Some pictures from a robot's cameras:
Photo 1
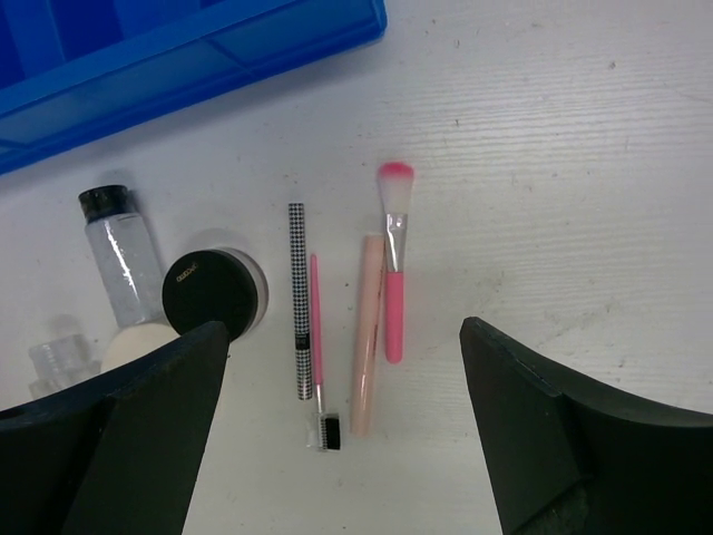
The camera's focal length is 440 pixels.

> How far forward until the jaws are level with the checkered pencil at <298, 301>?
8.6cm
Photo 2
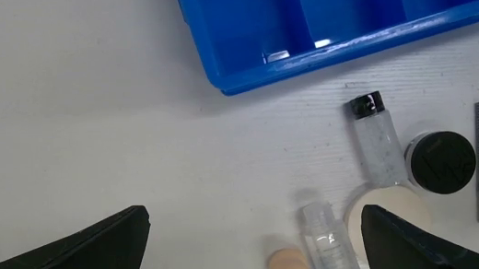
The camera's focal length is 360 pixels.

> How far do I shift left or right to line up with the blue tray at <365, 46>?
right by 8.3cm
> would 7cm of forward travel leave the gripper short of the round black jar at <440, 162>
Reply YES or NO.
YES
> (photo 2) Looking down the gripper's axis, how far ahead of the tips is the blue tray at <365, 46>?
16.9cm
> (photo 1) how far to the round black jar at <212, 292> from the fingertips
15.0cm
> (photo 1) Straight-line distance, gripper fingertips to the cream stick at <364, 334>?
13.2cm
